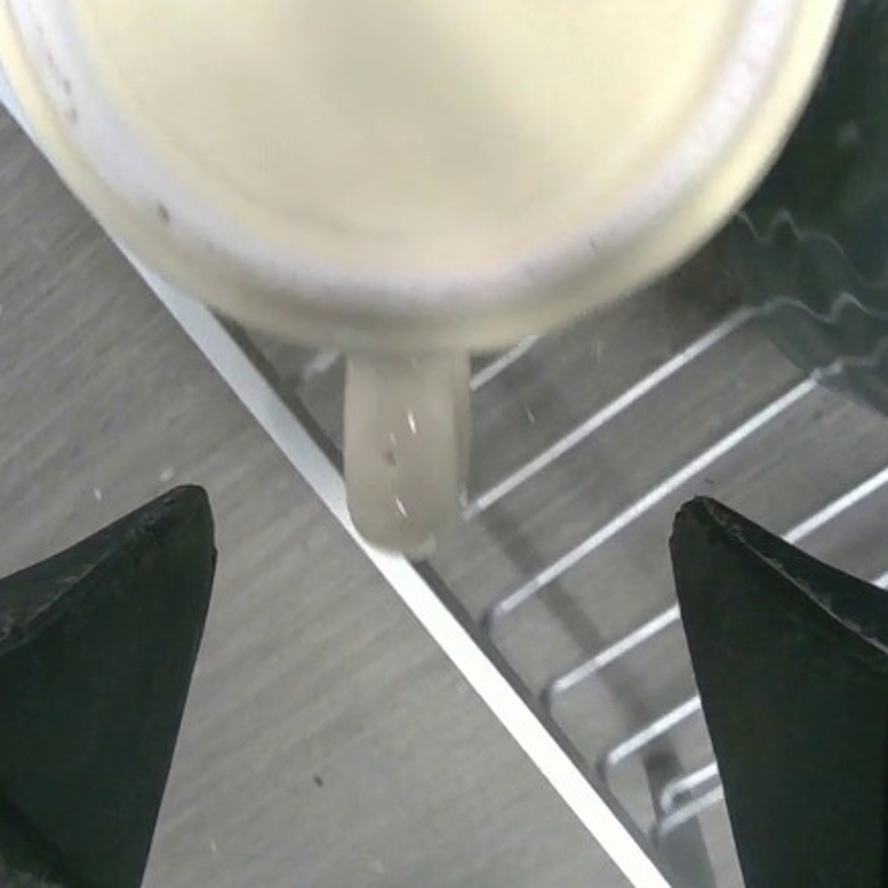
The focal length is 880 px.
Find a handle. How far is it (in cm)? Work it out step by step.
Position in the image: (407, 389)
Endpoints: (344, 456), (466, 456)
Size in pixels = 466 - 344 = 122 px
Real size ≈ 1.7 cm
Distance from the camera = focal length × real size / size in pixels = 880 × 1.7 / 122 = 12.3 cm
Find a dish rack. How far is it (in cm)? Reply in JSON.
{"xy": [537, 598], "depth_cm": 25.2}
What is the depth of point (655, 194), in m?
0.100
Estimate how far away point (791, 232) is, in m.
0.140
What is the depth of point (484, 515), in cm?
24.7
